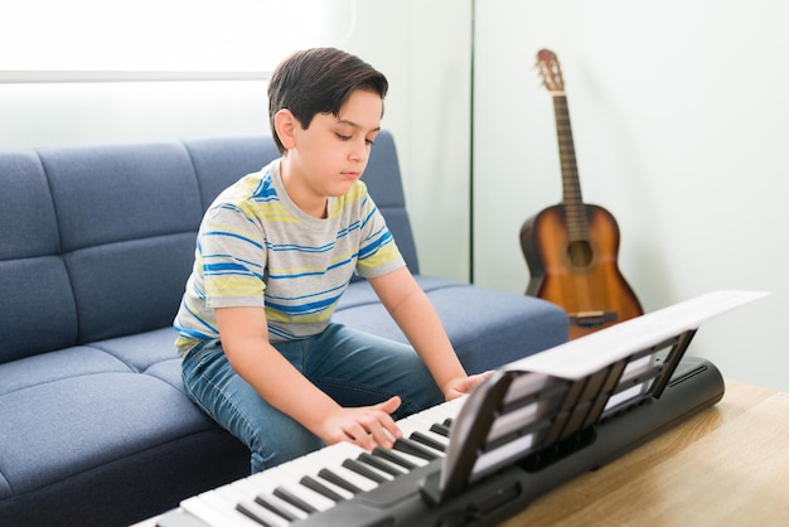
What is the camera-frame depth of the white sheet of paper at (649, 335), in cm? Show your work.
Opposite edges: (538, 372), (763, 291)
True size across the line of sight ~ 25.3 cm
Apparent size = sqrt((763 - 538)**2 + (372 - 291)**2) = 239 px
Focal length ~ 920 px
Distance = focal length * true size / apparent size = 920 * 25.3 / 239 = 97.4 cm
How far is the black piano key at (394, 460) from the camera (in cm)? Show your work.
Opposite edges: (374, 449), (416, 467)
True size across the line of sight ~ 5.7 cm
Apparent size = sqrt((416 - 374)**2 + (467 - 449)**2) = 46 px
Distance = focal length * true size / apparent size = 920 * 5.7 / 46 = 114.0 cm
